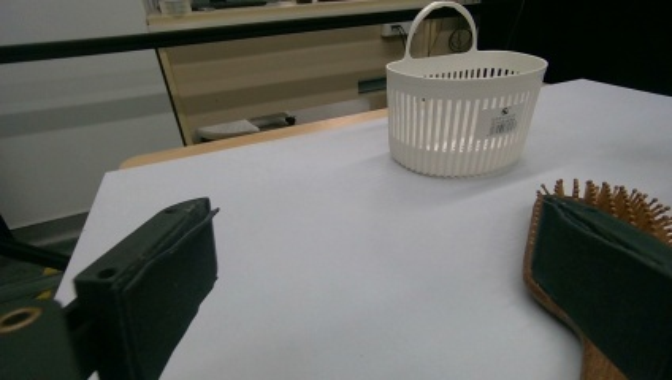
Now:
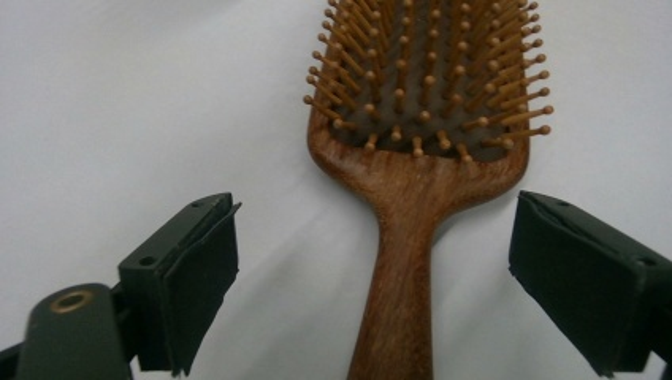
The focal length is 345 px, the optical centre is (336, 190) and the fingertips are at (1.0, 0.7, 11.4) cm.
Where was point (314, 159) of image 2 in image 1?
[529, 287]
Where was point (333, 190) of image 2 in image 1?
[537, 314]
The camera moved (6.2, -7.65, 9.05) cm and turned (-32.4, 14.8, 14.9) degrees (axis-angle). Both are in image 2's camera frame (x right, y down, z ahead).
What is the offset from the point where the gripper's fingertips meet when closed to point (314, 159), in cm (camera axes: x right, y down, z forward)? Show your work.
In image 1: (529, 287)
Lens distortion: small
With the camera's turn undone = (529, 287) rotated by (32.4, -14.8, -14.9) degrees = (421, 48)
Parallax in y = 48 - 159 = -111 px
Pixels from centre = 48 - 190 = -142 px
Depth = (focal length * move down - pixels from centre * move ahead) / parallax = (345 * (-7.65) - (-142) * 9.05) / (-111) = (-2639.25 - (-1285.1)) / (-111) = -1354.15 / (-111) = 12.2 cm
Right of the camera = (x - centre x) * depth / focal length = (314 - 336) * 12.2 / 345 = -0.8 cm
Down from the camera = (y - centre y) * depth / focal length = (159 - 190) * 12.2 / 345 = -1.1 cm
Offset = (right, down, depth) - fingertips = (-0.8, -1.1, 12.2) - (1.0, 0.7, 11.4) = (-1.8, -1.8, 0.8) cm
Would the fingertips close on that exact spot? maybe
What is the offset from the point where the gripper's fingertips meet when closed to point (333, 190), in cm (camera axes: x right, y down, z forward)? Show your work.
In image 1: (537, 314)
Lens distortion: small
With the camera's turn undone = (537, 314) rotated by (32.4, -14.8, -14.9) degrees = (428, 72)
Parallax in y = 72 - 190 = -118 px
Pixels from centre = 72 - 190 = -118 px
Depth = (focal length * move down - pixels from centre * move ahead) / parallax = (345 * (-7.65) - (-118) * 9.05) / (-118) = (-2639.25 - (-1067.9)) / (-118) = -1571.35 / (-118) = 13.3 cm
Right of the camera = (x - centre x) * depth / focal length = (333 - 336) * 13.3 / 345 = -0.1 cm
Down from the camera = (y - centre y) * depth / focal length = (190 - 190) * 13.3 / 345 = 0.0 cm
Offset = (right, down, depth) - fingertips = (-0.1, 0.0, 13.3) - (1.0, 0.7, 11.4) = (-1.1, -0.7, 1.9) cm
Would the fingertips close on that exact spot? no
